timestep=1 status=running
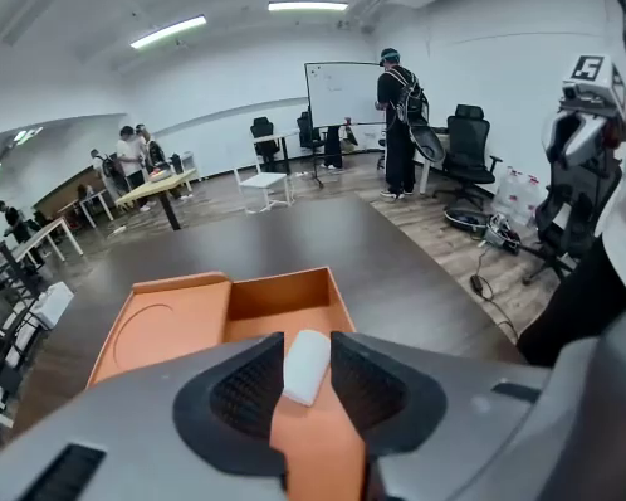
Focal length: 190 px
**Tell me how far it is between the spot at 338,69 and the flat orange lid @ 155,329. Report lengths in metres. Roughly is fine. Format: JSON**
{"estimate_m": 3.20}

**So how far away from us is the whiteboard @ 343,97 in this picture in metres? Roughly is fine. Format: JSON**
{"estimate_m": 2.23}

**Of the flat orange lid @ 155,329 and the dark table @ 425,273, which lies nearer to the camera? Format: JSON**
{"estimate": "flat orange lid"}

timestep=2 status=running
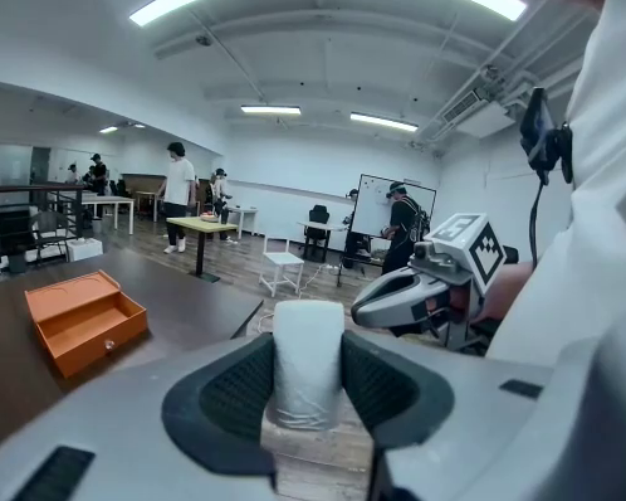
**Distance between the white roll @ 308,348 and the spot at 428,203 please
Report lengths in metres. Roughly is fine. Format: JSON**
{"estimate_m": 3.23}

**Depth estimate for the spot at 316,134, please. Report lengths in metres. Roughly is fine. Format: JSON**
{"estimate_m": 4.39}

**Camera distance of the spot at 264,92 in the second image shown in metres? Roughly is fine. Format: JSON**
{"estimate_m": 3.28}

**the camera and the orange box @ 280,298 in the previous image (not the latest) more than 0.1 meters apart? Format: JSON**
{"estimate": true}

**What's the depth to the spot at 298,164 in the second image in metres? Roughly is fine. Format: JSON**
{"estimate_m": 4.62}

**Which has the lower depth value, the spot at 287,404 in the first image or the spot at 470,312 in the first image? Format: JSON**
{"estimate": "spot at 287,404 in the first image"}

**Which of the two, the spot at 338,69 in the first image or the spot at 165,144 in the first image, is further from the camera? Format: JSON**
{"estimate": "spot at 165,144 in the first image"}

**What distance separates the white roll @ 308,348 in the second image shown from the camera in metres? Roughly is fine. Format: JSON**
{"estimate_m": 0.10}

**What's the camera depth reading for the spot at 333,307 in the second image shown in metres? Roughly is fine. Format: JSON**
{"estimate_m": 0.10}

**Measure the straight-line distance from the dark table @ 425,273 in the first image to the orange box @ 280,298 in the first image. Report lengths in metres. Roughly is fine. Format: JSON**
{"estimate_m": 0.23}

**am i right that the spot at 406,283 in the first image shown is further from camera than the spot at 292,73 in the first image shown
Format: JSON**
{"estimate": false}

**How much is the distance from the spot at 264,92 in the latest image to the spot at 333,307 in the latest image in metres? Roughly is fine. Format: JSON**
{"estimate_m": 4.81}

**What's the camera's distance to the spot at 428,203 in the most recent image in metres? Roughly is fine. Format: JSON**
{"estimate_m": 2.67}

